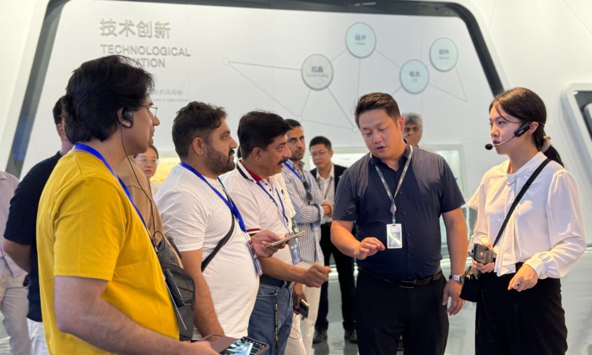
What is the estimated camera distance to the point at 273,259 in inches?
82.5

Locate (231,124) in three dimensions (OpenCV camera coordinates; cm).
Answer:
(-80, -65, 546)

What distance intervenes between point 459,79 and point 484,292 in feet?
16.7

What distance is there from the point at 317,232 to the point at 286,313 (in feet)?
4.34

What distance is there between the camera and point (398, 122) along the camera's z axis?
2195 millimetres

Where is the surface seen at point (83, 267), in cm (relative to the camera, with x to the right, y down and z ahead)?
(-44, 18, 91)

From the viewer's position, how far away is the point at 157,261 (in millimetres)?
1124

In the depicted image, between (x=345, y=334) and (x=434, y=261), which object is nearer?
(x=434, y=261)

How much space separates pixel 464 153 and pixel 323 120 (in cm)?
223

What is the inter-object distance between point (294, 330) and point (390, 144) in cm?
116

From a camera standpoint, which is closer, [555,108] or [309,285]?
[309,285]

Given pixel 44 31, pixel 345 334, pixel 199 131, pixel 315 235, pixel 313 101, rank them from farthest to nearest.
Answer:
pixel 313 101
pixel 44 31
pixel 345 334
pixel 315 235
pixel 199 131

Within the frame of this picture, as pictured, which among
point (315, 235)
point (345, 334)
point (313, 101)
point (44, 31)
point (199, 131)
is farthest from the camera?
point (313, 101)

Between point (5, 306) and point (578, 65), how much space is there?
26.0 feet

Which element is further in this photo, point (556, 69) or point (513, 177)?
point (556, 69)

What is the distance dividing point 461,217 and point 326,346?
2.11 meters

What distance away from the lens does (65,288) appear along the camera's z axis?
0.91 meters

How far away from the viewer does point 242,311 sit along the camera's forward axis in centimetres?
175

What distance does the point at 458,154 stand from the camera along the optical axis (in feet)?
21.2

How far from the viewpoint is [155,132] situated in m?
5.15

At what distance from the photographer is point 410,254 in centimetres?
207

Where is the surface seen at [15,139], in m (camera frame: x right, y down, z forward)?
(-3.07, -0.42, 4.83)

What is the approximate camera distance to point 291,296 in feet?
7.36
